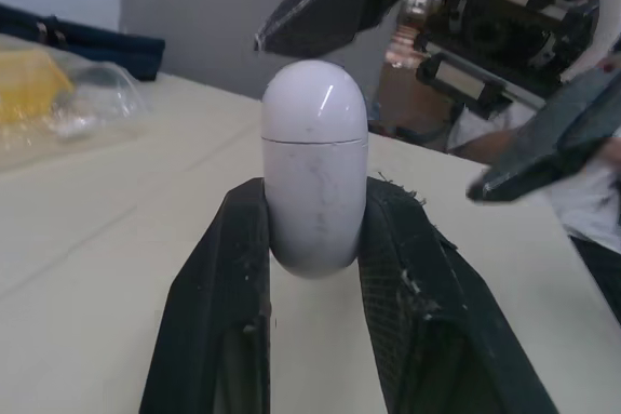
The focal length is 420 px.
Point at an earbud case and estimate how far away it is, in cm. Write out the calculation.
Pixel: (313, 165)
Opposite edges: (314, 61), (314, 278)
Size in the image = 278 − 61 = 217 px
Actual size ≈ 4.2 cm
Distance from the camera = focal length × actual size ÷ size in the image = 420 × 4.2 ÷ 217 = 8.1 cm
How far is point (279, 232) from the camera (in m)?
0.081
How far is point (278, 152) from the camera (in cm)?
7.7
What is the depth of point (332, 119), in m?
0.076
